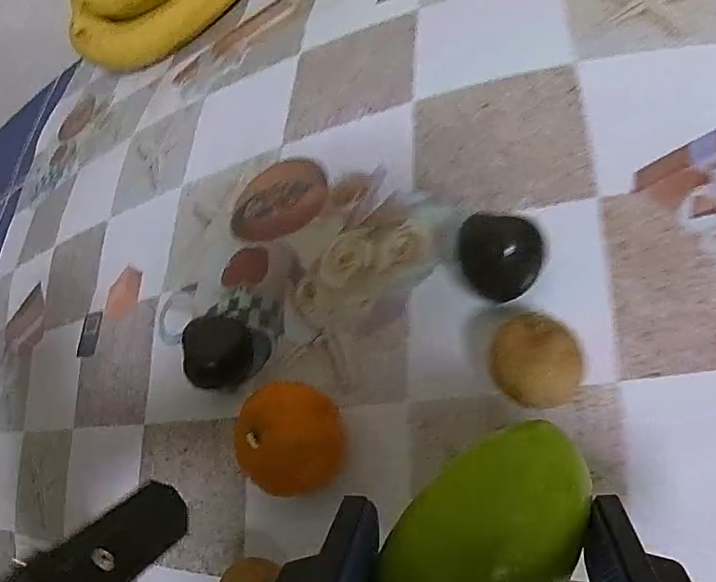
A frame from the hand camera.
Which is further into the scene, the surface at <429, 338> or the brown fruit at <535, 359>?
The surface at <429, 338>.
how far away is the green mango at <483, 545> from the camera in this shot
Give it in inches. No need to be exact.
Approximately 4 in.
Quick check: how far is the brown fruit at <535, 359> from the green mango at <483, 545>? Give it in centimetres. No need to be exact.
Approximately 6 cm.
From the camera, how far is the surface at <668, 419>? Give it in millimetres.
Approximately 135 mm.
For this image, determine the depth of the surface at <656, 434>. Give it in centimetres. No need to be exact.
Approximately 14 cm.
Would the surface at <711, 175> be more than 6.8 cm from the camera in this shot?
Yes.
